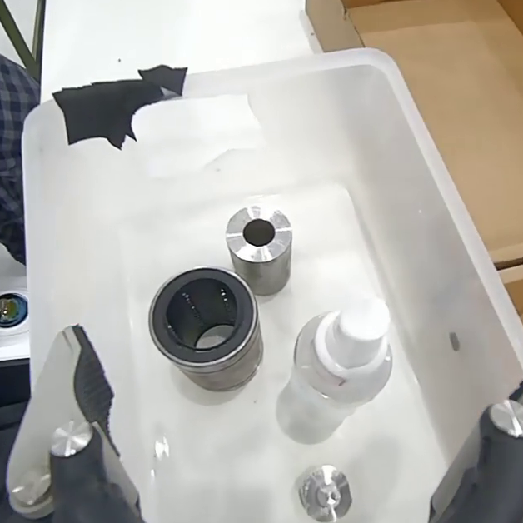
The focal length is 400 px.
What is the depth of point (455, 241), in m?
0.182
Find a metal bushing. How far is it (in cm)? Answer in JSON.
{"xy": [201, 315], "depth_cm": 22.1}
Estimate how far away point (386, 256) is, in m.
0.268
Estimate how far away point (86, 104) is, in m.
0.195
